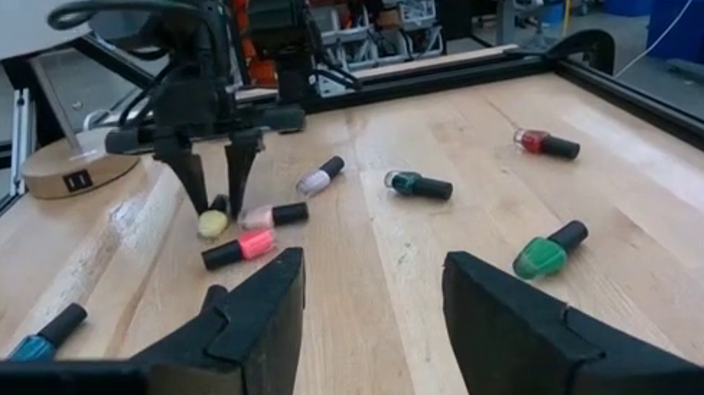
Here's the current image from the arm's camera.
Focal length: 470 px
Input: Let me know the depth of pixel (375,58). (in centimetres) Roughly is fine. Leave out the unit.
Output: 227
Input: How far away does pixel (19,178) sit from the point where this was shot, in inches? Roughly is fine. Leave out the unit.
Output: 23
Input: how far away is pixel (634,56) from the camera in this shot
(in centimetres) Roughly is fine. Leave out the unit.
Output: 316
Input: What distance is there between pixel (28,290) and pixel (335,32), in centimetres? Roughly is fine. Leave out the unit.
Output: 211
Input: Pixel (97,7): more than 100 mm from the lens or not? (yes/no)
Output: Yes
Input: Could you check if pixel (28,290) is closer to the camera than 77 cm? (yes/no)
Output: Yes
